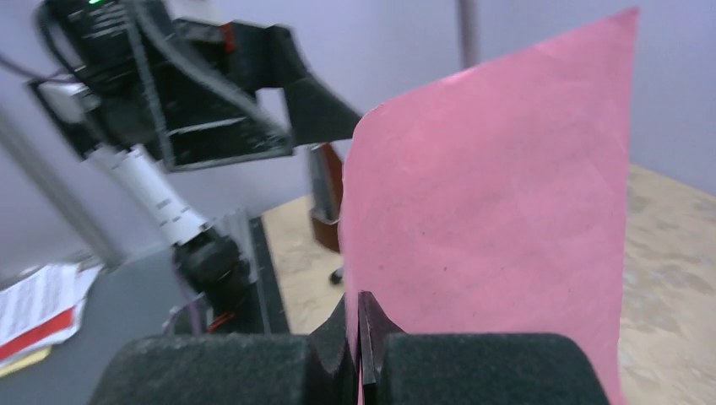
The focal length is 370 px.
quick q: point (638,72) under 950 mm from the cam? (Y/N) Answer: Y.
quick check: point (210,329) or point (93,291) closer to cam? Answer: Point (210,329).
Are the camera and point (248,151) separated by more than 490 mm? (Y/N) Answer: N.
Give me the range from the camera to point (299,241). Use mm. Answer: 725 mm.
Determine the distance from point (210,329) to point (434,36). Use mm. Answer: 747 mm.
